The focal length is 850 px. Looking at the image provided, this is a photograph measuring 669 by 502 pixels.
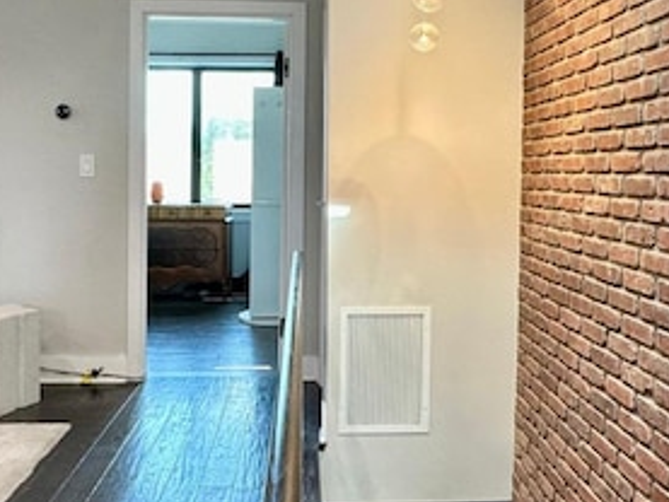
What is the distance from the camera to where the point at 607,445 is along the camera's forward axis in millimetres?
2856

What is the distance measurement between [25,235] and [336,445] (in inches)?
89.7

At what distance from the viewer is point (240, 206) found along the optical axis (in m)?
8.62

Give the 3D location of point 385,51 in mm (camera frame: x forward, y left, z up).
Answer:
(3666, -204, 842)

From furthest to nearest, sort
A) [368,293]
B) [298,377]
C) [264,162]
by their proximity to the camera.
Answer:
[264,162] > [368,293] > [298,377]

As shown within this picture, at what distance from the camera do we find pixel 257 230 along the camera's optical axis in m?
6.87

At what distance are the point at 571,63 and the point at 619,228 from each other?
731mm

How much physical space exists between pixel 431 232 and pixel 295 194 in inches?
52.7

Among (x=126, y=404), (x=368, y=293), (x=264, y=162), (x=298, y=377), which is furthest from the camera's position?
(x=264, y=162)

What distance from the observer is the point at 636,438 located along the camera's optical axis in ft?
8.68

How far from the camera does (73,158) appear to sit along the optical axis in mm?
4802

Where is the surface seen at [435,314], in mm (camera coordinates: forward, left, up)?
(3758, -429, -280)

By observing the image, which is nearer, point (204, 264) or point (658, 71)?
point (658, 71)

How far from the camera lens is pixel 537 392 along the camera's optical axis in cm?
358

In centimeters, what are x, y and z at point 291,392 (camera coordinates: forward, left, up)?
(136, 7, -23)

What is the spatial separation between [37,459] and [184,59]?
19.0ft

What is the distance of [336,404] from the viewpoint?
375 centimetres

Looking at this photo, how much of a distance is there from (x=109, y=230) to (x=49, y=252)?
1.22 ft

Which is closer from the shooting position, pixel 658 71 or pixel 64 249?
pixel 658 71

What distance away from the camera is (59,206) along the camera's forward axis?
15.8 ft

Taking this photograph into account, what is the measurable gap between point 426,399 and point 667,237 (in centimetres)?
156

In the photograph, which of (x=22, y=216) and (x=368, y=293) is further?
(x=22, y=216)

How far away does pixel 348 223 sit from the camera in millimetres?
3698
